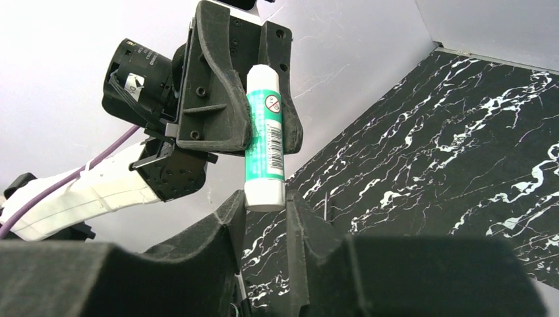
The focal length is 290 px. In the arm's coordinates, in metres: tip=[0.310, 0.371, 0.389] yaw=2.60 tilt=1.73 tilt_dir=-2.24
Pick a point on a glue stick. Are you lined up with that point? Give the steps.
Glue stick: at (264, 177)
Where the gripper would land, going straight down: below the image
Error right in the image ≈ 0.012 m
Error up in the image ≈ -0.007 m (as if seen from straight overhead; perspective puts the point's pixel above the landing spot)
Image right, in the arm's axes = (cos(yaw), sin(yaw)) = (cos(2.60), sin(2.60)) = (-0.857, 0.516)
Image up, in the arm's axes = (-sin(yaw), cos(yaw)) = (-0.516, -0.857)
Move = error right × image right + error up × image up = 0.012 × (-0.857, 0.516) + (-0.007) × (-0.516, -0.857) = (-0.007, 0.012) m
Target = tip + move = (0.310, 0.371) + (-0.007, 0.012) = (0.303, 0.383) m
Distance to move = √((-0.007)² + 0.012²) = 0.014 m
Lined up (within 0.02 m)? 0.014 < 0.02, so yes
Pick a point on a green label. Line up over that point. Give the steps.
Green label: at (264, 151)
Where the gripper would land, going straight down: below the image
Error right in the image ≈ 0.017 m
Error up in the image ≈ 0.003 m
Image right, in the arm's axes = (cos(yaw), sin(yaw)) = (cos(2.60), sin(2.60)) = (-0.857, 0.516)
Image up, in the arm's axes = (-sin(yaw), cos(yaw)) = (-0.516, -0.857)
Move = error right × image right + error up × image up = 0.017 × (-0.857, 0.516) + 0.003 × (-0.516, -0.857) = (-0.016, 0.006) m
Target = tip + move = (0.310, 0.371) + (-0.016, 0.006) = (0.294, 0.377) m
Distance to move = √((-0.016)² + 0.006²) = 0.017 m
Lined up before moving (within 0.02 m)? 0.017 < 0.02, so yes
